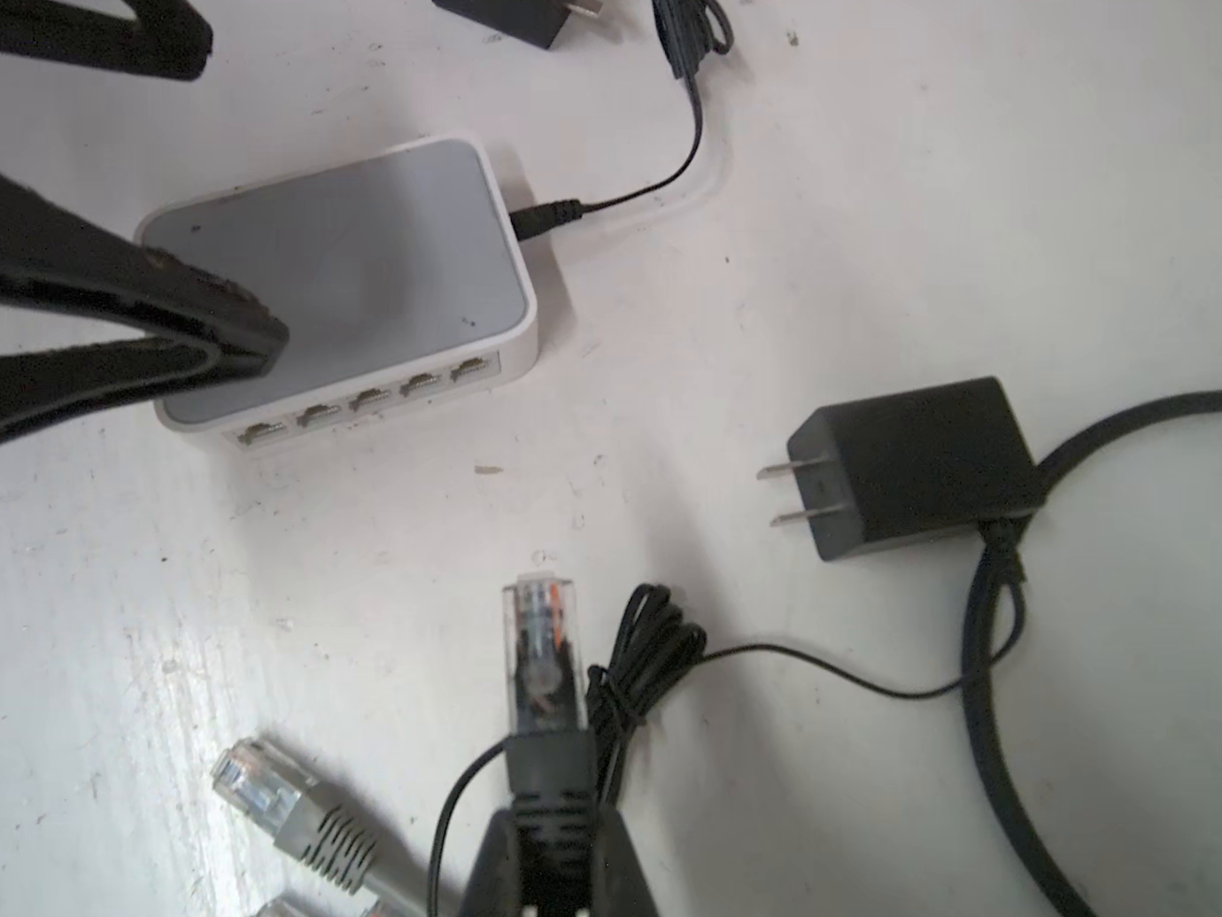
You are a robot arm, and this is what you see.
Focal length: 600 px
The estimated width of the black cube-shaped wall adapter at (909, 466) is 35 mm.
